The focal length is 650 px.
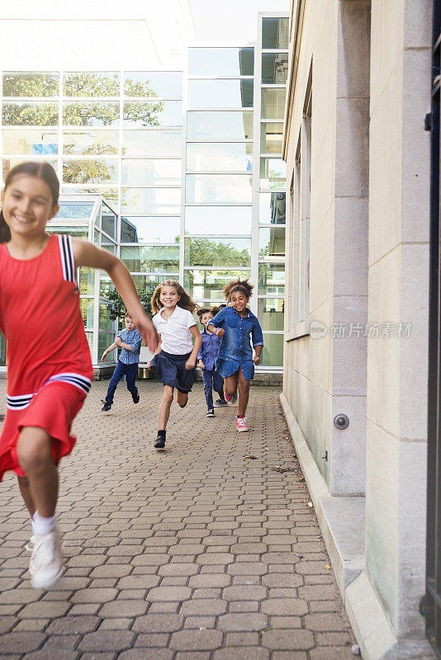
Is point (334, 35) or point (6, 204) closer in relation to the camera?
point (6, 204)

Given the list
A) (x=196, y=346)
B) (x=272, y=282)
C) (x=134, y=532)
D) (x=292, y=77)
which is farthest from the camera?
(x=272, y=282)

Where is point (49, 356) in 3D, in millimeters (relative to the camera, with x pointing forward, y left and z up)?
(3037, 799, -126)

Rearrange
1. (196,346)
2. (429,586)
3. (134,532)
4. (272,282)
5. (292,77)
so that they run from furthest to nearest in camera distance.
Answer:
(272,282) > (292,77) > (196,346) > (134,532) > (429,586)

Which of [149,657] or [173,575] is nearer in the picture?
[149,657]

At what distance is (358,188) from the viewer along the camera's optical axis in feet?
14.8

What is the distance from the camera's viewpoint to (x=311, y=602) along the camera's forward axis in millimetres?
3078

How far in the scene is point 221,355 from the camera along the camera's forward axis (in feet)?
30.3

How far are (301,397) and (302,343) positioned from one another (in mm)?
693

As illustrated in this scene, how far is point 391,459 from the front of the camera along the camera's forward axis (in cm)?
247

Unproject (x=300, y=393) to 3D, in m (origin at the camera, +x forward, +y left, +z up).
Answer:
(8.03, -0.99, -0.79)

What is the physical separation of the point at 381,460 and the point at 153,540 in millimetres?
1932

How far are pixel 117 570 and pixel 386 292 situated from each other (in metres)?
2.12

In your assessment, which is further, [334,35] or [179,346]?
[179,346]

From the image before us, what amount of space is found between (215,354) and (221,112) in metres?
10.9

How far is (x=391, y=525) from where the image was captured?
2.43 m

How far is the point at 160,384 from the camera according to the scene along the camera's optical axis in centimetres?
1886

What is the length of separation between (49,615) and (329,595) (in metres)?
1.32

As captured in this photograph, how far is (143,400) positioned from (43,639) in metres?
11.3

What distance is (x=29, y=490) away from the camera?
3236 mm

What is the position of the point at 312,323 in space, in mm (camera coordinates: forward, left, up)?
(5910, -840, 56)

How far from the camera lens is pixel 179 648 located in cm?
262

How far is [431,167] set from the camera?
2.32 m
